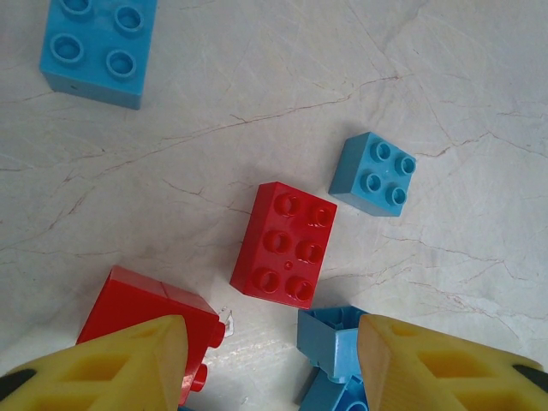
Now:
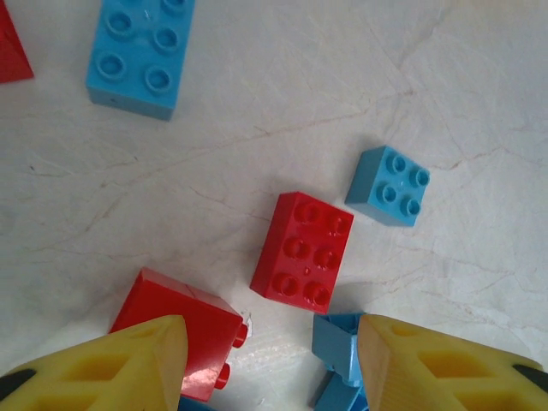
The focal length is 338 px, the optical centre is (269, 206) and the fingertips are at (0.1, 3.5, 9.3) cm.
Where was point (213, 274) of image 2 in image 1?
[190, 271]
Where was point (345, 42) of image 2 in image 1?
[326, 24]
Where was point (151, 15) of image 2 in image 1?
out of view
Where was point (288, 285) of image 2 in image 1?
[268, 280]
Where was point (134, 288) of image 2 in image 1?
[104, 288]
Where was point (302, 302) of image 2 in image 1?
[284, 298]
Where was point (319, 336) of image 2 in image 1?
[304, 332]
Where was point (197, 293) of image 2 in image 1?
[172, 291]
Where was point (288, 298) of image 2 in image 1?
[269, 294]
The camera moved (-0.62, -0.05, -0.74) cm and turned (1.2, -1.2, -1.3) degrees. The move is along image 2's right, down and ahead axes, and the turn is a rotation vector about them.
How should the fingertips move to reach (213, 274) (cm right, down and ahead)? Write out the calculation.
In image 1: (190, 271)
Lens distortion: small
Corrected for the turn = (190, 271) rotated by (-1.2, 1.2, 1.3) degrees = (196, 276)
Disparity in x = 196 − 213 = -17 px
Pixels from centre = 196 − 269 = -73 px
Depth = (focal length × move right − pixels from centre × move ahead) ÷ disparity = (338 × (-0.62) − (-73) × (-0.74)) ÷ (-17) = (-209.56 − 54.02) ÷ (-17) = -263.58 ÷ (-17) = 15.5 cm
Right of the camera = (x − centre x) × depth ÷ focal length = (213 − 269) × 15.5 ÷ 338 = -2.6 cm
Down from the camera = (y − centre y) × depth ÷ focal length = (274 − 206) × 15.5 ÷ 338 = 3.1 cm
Offset = (right, down, depth) − fingertips = (-2.6, 3.1, 15.5) − (0.1, 3.5, 9.3) = (-2.7, -0.4, 6.2) cm
If I closed now, would that point be between the fingertips? no
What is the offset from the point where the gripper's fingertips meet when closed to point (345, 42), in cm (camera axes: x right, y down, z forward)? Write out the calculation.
In image 1: (326, 24)
Lens distortion: small
Corrected for the turn = (326, 24) rotated by (-1.2, 1.2, 1.3) degrees = (337, 34)
Disparity in x = 337 − 345 = -8 px, too small to triangulate
Depth by eye ≈ 18.0 cm
Right of the camera ≈ 4.1 cm
Down from the camera ≈ -8.9 cm
Offset = (right, down, depth) − fingertips = (4.1, -8.9, 18.0) − (0.1, 3.5, 9.3) = (4.0, -12.4, 8.7) cm
If I closed now, would that point be between the fingertips? no
